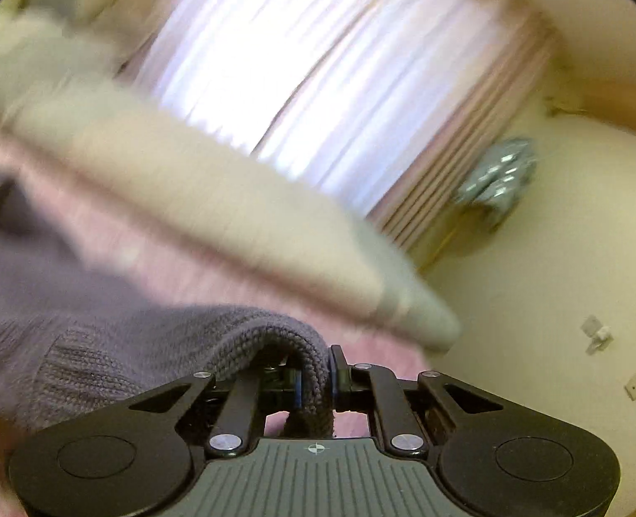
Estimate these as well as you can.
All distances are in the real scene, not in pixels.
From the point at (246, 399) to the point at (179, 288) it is 18.1 inches.
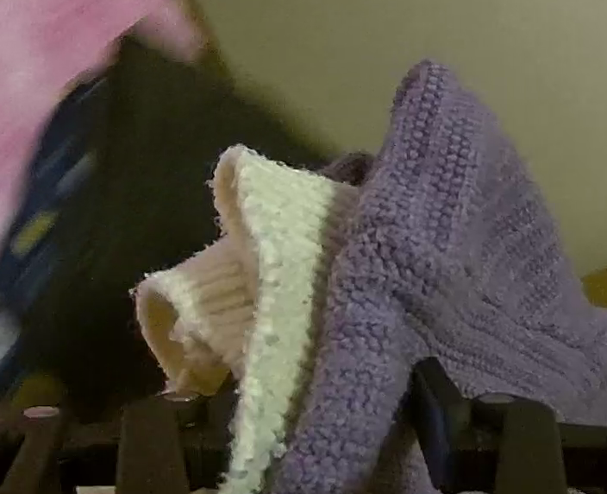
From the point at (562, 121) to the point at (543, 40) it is 6.6 inches.
